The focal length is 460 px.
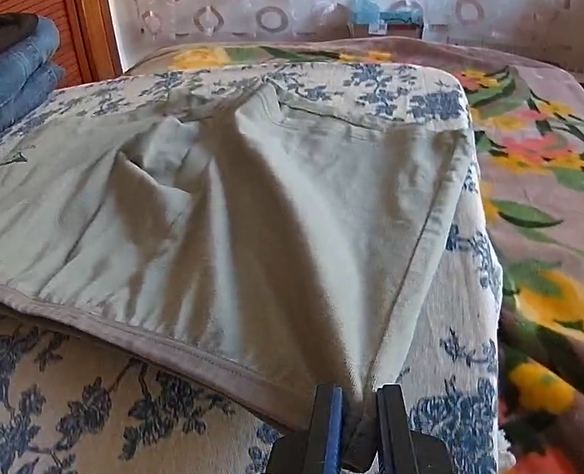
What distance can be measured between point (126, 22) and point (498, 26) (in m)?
1.95

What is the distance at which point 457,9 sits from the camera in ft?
6.16

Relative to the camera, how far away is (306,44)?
1.48m

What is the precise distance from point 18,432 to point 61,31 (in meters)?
1.43

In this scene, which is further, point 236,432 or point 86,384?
point 86,384

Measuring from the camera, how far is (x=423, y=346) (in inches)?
9.17

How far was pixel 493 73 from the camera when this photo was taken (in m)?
1.23

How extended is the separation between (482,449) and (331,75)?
433 millimetres

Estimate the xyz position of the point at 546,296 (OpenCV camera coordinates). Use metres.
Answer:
(0.381, 0.084, 0.607)

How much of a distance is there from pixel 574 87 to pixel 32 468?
1.53 meters

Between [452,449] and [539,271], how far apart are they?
55.5 centimetres

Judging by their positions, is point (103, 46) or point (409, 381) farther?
point (103, 46)

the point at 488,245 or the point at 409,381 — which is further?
the point at 488,245

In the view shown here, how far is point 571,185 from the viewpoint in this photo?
0.80m

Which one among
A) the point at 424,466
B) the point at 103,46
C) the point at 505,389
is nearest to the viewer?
the point at 424,466

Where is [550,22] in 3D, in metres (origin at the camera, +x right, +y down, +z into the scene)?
(1.180, -1.073, 1.762)

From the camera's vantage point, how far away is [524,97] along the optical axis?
1103mm

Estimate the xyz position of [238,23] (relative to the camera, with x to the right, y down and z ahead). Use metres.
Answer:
(-0.302, -1.105, 2.176)

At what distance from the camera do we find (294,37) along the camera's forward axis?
2.16 m

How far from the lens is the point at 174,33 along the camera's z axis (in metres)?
2.28

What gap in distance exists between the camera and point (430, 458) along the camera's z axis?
83 millimetres

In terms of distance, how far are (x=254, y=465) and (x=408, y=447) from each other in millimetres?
128

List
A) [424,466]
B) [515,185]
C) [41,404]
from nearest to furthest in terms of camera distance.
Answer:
[424,466]
[41,404]
[515,185]
